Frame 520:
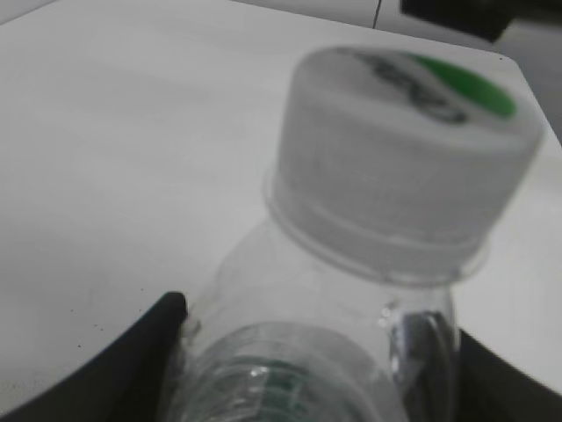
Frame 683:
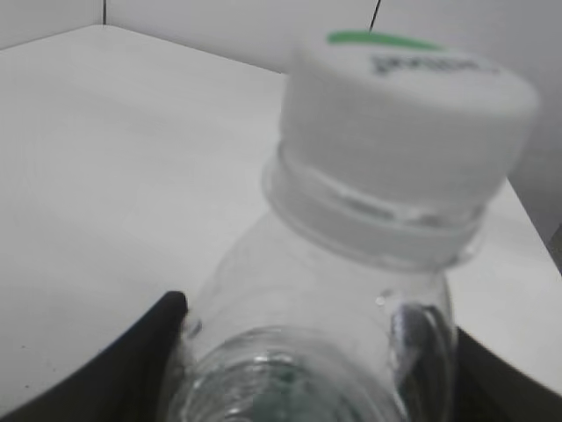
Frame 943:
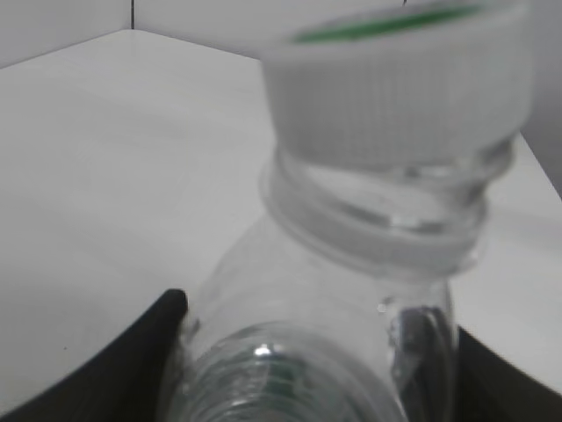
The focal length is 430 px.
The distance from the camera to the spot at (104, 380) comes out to 8 centimeters.
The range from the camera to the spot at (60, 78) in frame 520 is 43 centimeters.
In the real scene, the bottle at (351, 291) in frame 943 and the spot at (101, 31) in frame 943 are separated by 57 centimeters, point to point.
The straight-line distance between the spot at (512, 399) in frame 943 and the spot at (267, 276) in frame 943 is 21 centimeters.
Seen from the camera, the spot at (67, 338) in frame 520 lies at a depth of 22 centimeters.
